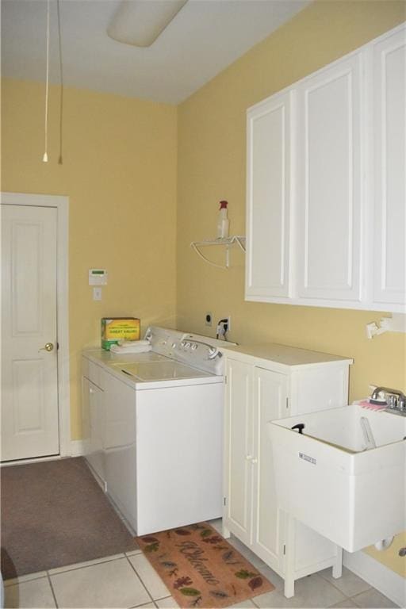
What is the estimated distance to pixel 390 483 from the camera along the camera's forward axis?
5.71 feet

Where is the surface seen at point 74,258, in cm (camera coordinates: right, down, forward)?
(-103, -37, 396)

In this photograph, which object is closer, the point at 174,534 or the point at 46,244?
the point at 174,534

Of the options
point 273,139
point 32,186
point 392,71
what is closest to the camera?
point 392,71

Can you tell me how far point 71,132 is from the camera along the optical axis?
3.92 meters

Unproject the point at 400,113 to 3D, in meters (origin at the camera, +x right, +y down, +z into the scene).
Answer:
(0.70, -0.67, 1.74)

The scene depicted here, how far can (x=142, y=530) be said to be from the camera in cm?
267

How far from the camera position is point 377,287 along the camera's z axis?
6.05 feet

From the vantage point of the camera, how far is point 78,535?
2.75 meters

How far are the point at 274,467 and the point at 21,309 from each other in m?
2.59

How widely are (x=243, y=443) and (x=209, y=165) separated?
216 cm

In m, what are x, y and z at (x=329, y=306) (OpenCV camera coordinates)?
(0.53, 0.01, 2.09)

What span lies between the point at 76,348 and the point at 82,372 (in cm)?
20

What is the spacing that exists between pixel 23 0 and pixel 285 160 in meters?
1.68

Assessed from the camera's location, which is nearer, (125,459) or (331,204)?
(331,204)

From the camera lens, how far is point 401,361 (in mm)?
2119

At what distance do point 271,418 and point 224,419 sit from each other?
1.59 ft

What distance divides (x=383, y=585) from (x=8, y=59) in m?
3.81

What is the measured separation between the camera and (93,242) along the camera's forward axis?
4.04 meters

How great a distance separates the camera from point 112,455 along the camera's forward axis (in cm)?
310

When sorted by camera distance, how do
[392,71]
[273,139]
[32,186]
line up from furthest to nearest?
[32,186] > [273,139] > [392,71]

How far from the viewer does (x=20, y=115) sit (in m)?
3.74

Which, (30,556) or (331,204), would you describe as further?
(30,556)
